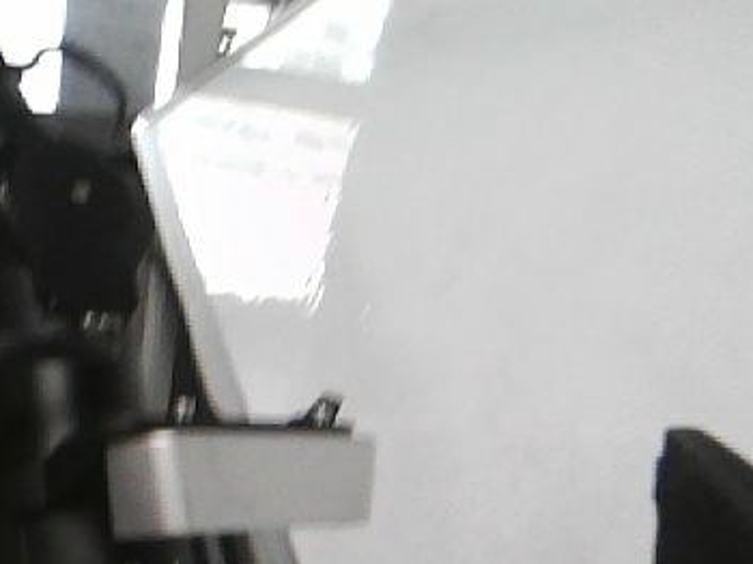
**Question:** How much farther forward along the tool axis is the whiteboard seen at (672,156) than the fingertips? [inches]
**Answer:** 15.2 inches

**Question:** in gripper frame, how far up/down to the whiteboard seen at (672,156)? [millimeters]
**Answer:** down: 80 millimeters

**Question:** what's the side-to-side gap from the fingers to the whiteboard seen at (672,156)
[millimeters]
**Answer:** right: 169 millimeters

